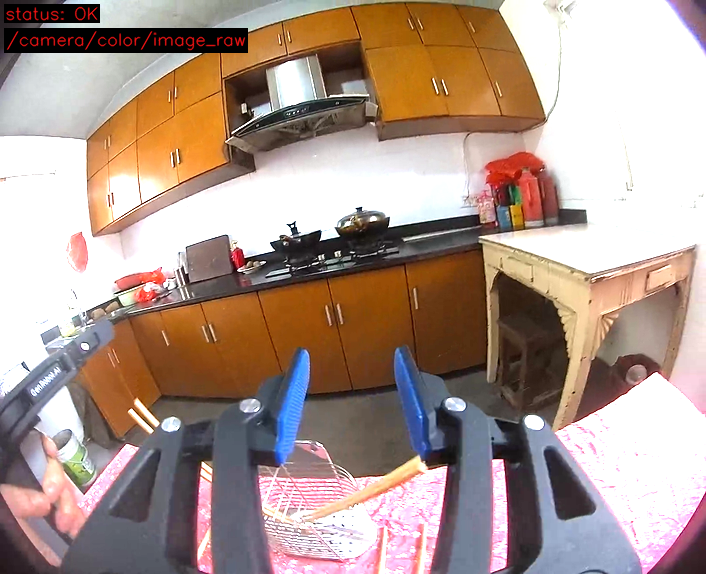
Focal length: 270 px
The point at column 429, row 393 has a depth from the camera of 8 centimetres.
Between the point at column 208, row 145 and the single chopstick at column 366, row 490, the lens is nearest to the single chopstick at column 366, row 490.
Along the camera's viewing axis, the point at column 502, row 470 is 28 centimetres out.
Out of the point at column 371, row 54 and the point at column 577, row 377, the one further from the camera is the point at column 371, row 54.
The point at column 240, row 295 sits 135 centimetres from the camera.
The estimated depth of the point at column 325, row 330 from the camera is 137 centimetres.
